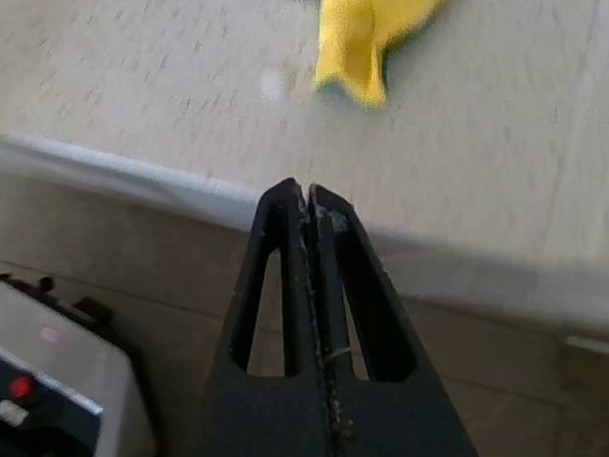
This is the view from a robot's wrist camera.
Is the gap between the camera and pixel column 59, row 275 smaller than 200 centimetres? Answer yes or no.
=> yes
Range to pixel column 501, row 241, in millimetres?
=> 269 millimetres
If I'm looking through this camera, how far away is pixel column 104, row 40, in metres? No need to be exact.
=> 0.27 metres
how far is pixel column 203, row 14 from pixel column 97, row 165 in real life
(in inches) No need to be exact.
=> 4 inches
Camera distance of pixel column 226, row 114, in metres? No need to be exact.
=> 0.27 metres
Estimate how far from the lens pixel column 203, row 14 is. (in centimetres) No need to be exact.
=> 28 centimetres
